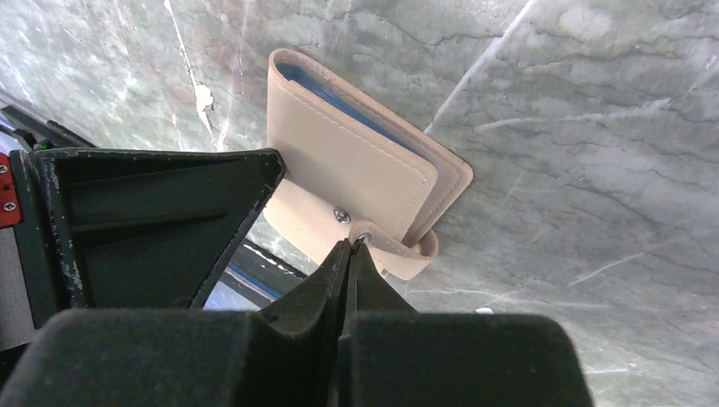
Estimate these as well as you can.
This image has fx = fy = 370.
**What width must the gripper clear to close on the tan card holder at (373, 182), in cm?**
8.5 centimeters

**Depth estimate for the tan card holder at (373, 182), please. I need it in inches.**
Around 5.4 inches.

